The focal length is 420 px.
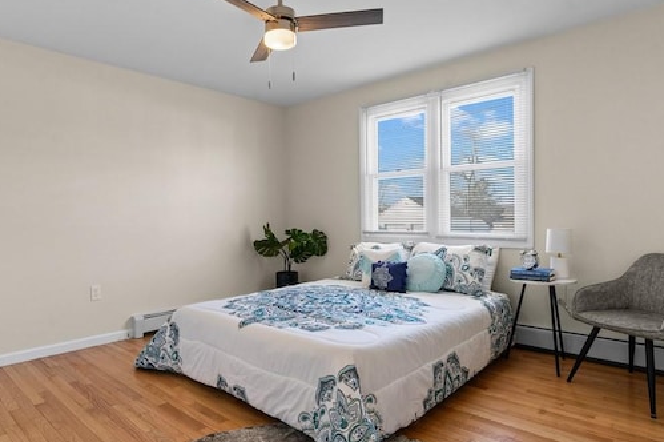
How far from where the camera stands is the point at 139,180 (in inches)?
155

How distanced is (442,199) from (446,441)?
241 centimetres

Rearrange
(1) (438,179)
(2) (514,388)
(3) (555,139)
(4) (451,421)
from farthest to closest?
1. (1) (438,179)
2. (3) (555,139)
3. (2) (514,388)
4. (4) (451,421)

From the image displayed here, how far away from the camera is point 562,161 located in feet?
11.1

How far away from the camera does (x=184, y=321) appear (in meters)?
2.88

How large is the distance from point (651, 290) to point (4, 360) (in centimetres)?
463

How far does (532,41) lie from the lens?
11.5 feet

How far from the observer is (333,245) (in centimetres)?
492

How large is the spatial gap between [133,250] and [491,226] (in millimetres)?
3283

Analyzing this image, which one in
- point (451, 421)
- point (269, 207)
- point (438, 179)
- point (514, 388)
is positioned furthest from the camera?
point (269, 207)

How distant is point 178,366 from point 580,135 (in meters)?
3.39

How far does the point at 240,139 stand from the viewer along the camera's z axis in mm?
4851

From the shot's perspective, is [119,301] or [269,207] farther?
[269,207]

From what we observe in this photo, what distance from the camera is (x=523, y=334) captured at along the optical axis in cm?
356

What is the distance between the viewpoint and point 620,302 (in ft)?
9.72

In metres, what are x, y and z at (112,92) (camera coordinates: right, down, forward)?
(-1.99, -1.16, 3.74)

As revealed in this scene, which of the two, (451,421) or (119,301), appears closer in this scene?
(451,421)

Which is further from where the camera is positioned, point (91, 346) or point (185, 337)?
point (91, 346)

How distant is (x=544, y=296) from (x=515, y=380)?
877mm

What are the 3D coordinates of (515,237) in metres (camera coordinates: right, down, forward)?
(1.53, 0.14, 3.63)

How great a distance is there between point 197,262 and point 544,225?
3297 mm

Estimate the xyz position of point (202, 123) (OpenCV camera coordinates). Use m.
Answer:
(-1.39, -1.05, 4.48)

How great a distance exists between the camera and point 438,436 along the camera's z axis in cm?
217
